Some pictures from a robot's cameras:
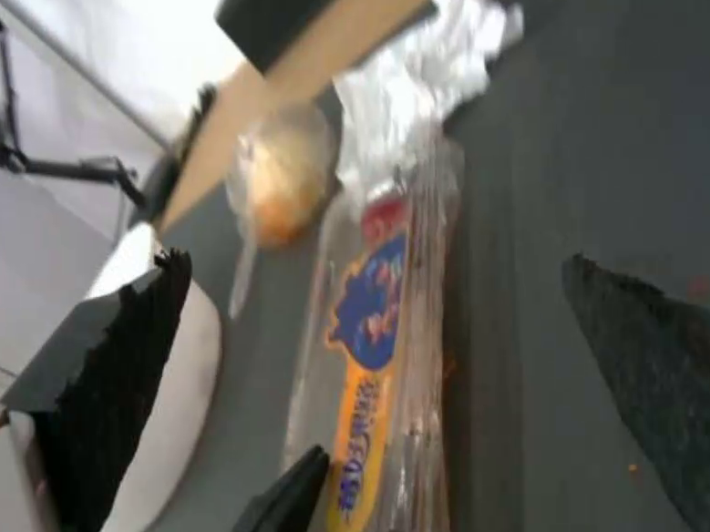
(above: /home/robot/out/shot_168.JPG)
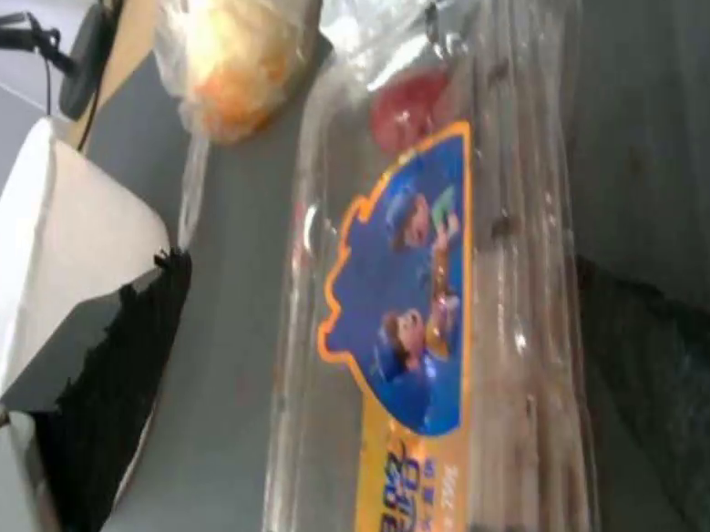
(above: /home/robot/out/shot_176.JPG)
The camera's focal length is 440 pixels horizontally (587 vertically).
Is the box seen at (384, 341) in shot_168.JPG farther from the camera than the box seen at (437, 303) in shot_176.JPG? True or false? true
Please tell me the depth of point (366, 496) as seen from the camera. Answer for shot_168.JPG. about 199 millimeters
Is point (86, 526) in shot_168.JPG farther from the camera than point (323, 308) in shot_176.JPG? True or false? false
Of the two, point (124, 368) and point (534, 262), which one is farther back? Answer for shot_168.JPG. point (534, 262)
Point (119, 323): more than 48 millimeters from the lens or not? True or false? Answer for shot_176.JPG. true
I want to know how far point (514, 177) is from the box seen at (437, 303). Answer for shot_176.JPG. about 34 millimeters
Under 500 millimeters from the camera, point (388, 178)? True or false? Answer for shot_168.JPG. true
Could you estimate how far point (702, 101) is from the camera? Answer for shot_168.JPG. about 197 millimeters
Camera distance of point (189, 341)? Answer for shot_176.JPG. about 275 millimeters
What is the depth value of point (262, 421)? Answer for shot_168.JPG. about 327 millimeters
